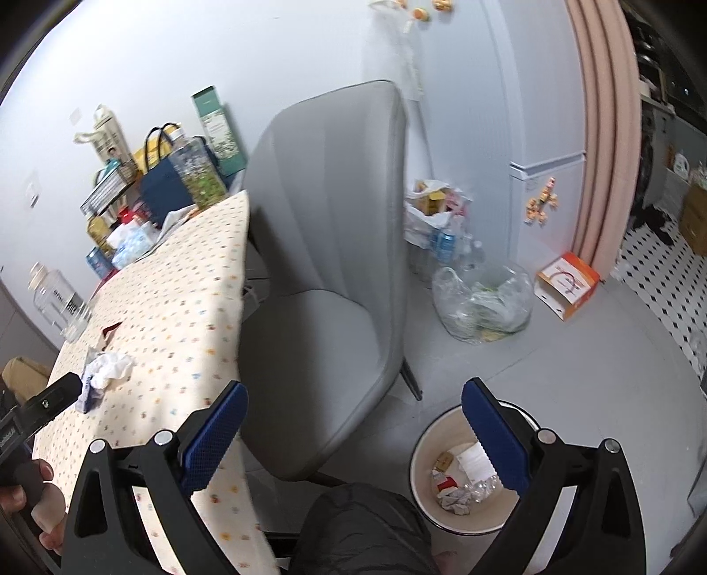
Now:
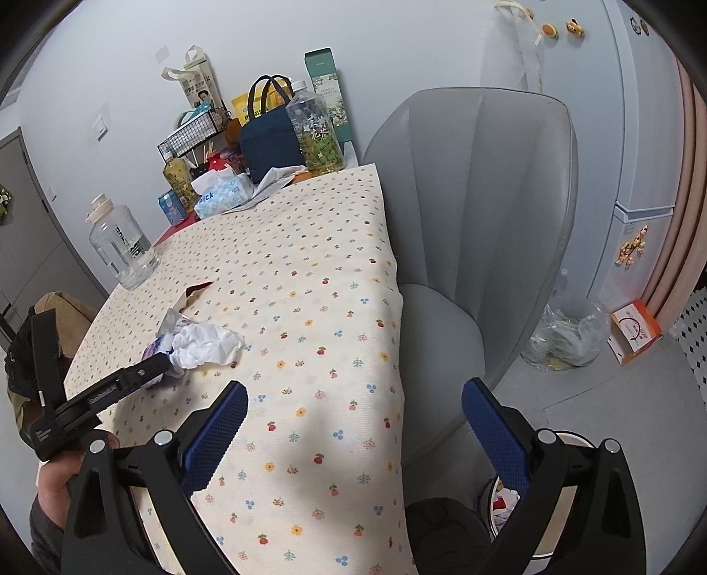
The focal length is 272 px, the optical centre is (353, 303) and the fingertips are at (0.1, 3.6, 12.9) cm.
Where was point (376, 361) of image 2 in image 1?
[203, 355]
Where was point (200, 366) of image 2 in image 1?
[109, 385]
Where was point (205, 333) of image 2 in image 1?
[109, 359]
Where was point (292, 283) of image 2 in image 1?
[165, 310]
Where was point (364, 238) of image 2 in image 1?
[218, 261]
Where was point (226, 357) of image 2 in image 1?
[121, 372]
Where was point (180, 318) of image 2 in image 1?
[97, 353]
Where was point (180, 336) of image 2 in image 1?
[92, 364]
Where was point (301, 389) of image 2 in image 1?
[159, 385]
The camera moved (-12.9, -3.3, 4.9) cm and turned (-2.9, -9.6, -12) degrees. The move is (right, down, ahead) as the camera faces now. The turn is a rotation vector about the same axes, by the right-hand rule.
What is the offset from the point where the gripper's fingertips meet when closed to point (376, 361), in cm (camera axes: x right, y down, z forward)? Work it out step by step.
In image 1: (203, 355)
Lens distortion: too large to triangulate
Depth ≈ 20.6 cm
Right of the camera = (x − centre x) × depth / focal length = (376 − 353) × 20.6 / 272 = 1.7 cm
Down from the camera = (y − centre y) × depth / focal length = (361 − 303) × 20.6 / 272 = 4.4 cm
From the fingertips = (right, down, depth) − fingertips = (1.7, 4.4, 20.6) − (0.1, 3.6, 12.9) = (1.6, 0.8, 7.7) cm
Between the fingers? no
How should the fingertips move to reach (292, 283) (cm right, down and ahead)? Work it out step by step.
In image 1: (165, 310)
Lens distortion: too large to triangulate
Depth ≈ 29.3 cm
Right of the camera = (x − centre x) × depth / focal length = (292 − 353) × 29.3 / 272 = -6.6 cm
Down from the camera = (y − centre y) × depth / focal length = (283 − 303) × 29.3 / 272 = -2.2 cm
From the fingertips = (right, down, depth) − fingertips = (-6.6, -2.2, 29.3) − (0.1, 3.6, 12.9) = (-6.7, -5.8, 16.4) cm
Between the fingers? no
